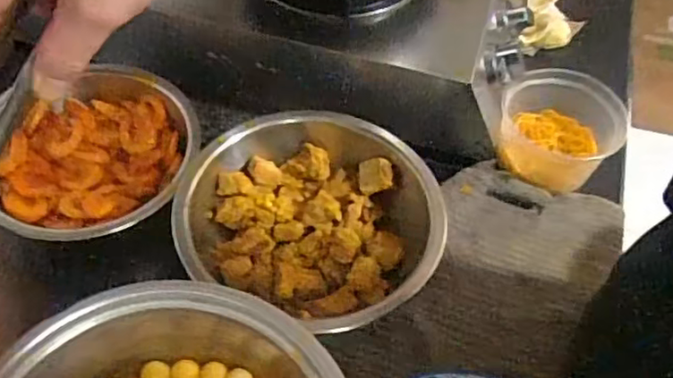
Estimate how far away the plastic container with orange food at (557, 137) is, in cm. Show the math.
Endpoints: (498, 131), (627, 131)
Real size ~ 14.1 cm
Apparent size = 627 - 498 = 129 px
Focal length ~ 620 px
Distance from the camera = focal length * real size / apparent size = 620 * 14.1 / 129 = 67.8 cm
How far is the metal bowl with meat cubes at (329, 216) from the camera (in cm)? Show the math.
Endpoints: (171, 223), (448, 223)
Real size ~ 27.0 cm
Apparent size = 448 - 171 = 277 px
Distance from the camera = focal length * real size / apparent size = 620 * 27.0 / 277 = 60.4 cm
